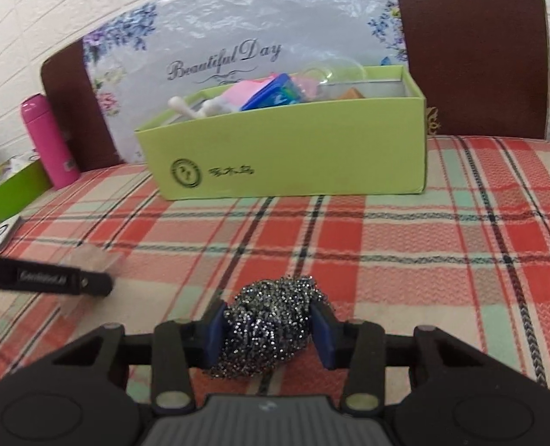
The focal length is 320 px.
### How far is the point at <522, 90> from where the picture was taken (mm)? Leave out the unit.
303

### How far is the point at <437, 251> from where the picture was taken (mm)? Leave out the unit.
212

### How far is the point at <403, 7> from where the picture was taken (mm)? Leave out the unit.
301

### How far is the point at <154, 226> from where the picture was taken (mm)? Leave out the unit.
314

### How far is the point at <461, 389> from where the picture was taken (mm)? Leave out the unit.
54

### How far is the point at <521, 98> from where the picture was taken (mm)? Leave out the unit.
308

